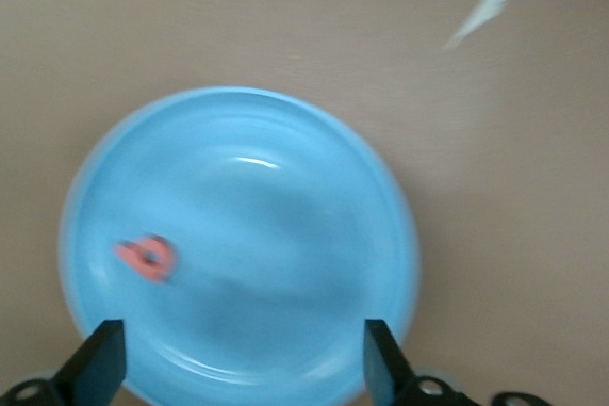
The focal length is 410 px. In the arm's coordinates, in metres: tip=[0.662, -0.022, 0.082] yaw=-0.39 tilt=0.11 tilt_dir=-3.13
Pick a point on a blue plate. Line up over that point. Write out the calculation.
Blue plate: at (280, 212)
Going straight down, the gripper lands at: (269, 257)
Error right in the picture ≈ 0.007 m
Error up in the picture ≈ 0.028 m
Picture right, in the arm's axes = (cos(yaw), sin(yaw)) = (cos(-0.39), sin(-0.39)) = (0.925, -0.380)
Picture up, in the arm's axes = (-sin(yaw), cos(yaw)) = (0.380, 0.925)
Move = error right × picture right + error up × picture up = 0.007 × (0.925, -0.380) + 0.028 × (0.380, 0.925) = (0.017, 0.023) m
Goal = tip + move = (0.662, -0.022) + (0.017, 0.023) = (0.679, 0.001) m
Length of the move = √(0.017² + 0.023²) = 0.029 m
Lined up to begin with (within 0.02 m)? 0.029 ≥ 0.02, so no
